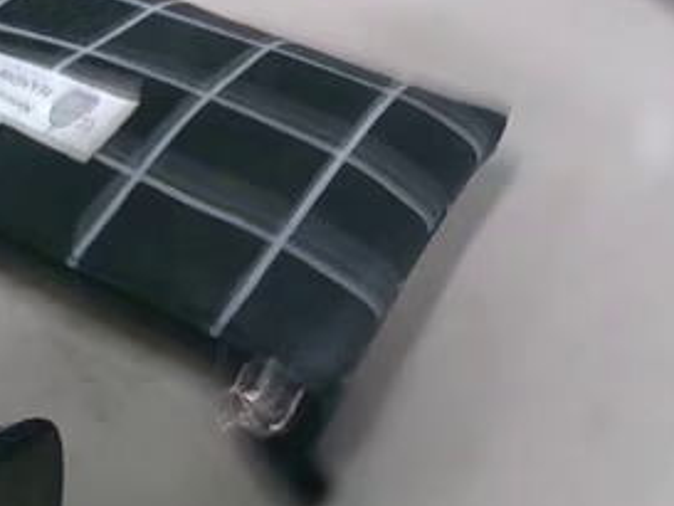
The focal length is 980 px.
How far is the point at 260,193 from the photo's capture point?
21.9 cm

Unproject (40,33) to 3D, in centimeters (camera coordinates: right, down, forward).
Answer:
(-7.8, -5.8, 25.8)

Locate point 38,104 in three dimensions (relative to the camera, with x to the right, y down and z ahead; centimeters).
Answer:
(-7.1, -3.5, 23.1)

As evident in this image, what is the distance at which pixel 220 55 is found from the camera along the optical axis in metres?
0.263

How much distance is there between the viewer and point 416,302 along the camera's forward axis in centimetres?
22.7

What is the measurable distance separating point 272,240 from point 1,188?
61mm

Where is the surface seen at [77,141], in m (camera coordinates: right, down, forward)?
(-0.060, -0.025, 0.223)

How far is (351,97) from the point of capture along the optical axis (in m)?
0.256

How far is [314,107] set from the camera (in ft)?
0.819

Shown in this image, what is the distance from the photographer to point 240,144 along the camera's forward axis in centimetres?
23.1

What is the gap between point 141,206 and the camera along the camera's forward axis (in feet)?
0.694

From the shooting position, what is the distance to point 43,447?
9.3cm

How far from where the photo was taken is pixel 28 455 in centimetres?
8.7
